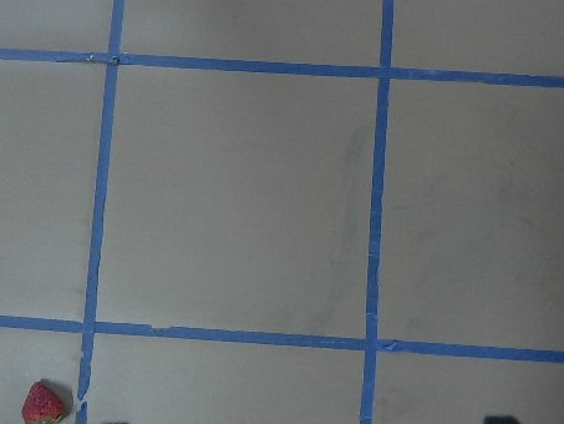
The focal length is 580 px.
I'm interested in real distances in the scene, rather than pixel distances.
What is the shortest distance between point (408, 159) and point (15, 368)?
0.39 m

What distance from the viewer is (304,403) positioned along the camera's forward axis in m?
0.49

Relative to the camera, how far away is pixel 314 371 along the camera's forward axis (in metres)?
0.49

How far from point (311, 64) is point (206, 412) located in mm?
315

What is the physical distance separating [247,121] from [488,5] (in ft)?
0.77

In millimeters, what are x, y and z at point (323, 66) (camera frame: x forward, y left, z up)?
(512, -36, 127)

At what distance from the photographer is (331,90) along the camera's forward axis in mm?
511

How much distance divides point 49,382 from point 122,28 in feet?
1.04

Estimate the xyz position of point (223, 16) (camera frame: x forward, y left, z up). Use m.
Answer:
(0.514, 0.052, 0.173)

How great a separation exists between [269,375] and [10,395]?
0.737ft

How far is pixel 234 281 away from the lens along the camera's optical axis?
0.50 m

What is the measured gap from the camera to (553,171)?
1.668 ft

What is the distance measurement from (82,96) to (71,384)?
0.25m

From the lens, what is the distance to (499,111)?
51.1 cm

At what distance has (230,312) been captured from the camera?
0.50 metres

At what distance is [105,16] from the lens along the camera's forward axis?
51.3 centimetres

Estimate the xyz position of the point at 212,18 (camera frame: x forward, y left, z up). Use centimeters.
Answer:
(51.4, 6.2, 17.1)

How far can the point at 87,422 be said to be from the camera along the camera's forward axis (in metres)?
0.49
